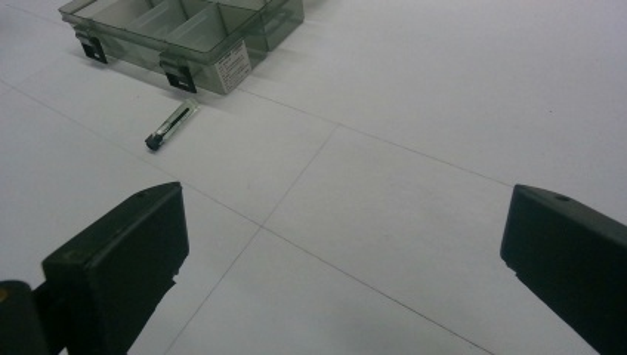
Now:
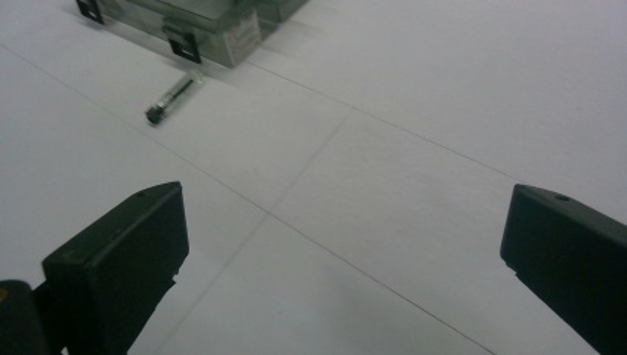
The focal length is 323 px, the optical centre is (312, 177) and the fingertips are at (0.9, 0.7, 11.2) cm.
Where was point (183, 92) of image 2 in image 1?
[180, 120]
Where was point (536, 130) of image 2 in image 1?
[521, 137]
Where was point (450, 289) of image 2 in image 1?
[444, 292]
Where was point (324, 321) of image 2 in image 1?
[320, 327]
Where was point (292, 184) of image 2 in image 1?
[282, 198]
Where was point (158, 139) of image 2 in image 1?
[158, 165]
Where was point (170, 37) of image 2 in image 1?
[167, 71]
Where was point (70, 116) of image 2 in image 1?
[75, 148]
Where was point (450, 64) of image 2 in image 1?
[432, 80]
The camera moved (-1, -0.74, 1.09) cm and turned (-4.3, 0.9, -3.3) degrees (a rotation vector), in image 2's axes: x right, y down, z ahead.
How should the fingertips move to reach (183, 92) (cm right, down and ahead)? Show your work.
Match in image 1: (180, 120)
Lens distortion: small
Corrected for the turn = (180, 120) rotated by (4.3, -0.9, 3.3) degrees = (176, 86)
Disparity in x = 176 − 183 = -7 px, too small to triangulate
Depth ≈ 23.1 cm
Right of the camera = (x − centre x) × depth / focal length = (183 − 312) × 23.1 / 323 = -9.2 cm
Down from the camera = (y − centre y) × depth / focal length = (92 − 177) × 23.1 / 323 = -6.1 cm
From the fingertips = (right, down, depth) − fingertips = (-9.2, -6.1, 23.1) − (0.9, 0.7, 11.2) = (-10.1, -6.8, 11.9) cm
Between the fingers? no
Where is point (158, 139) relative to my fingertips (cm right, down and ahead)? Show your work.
Match in image 1: (158, 165)
Lens distortion: small
Corrected for the turn = (158, 165) rotated by (4.3, -0.9, 3.3) degrees = (152, 131)
Disparity in y = 131 − 139 = -8 px, too small to triangulate
Depth ≈ 21.4 cm
Right of the camera = (x − centre x) × depth / focal length = (158 − 312) × 21.4 / 323 = -10.2 cm
Down from the camera = (y − centre y) × depth / focal length = (139 − 177) × 21.4 / 323 = -2.5 cm
From the fingertips = (right, down, depth) − fingertips = (-10.2, -2.5, 21.4) − (0.9, 0.7, 11.2) = (-11.1, -3.2, 10.2) cm
Between the fingers? no
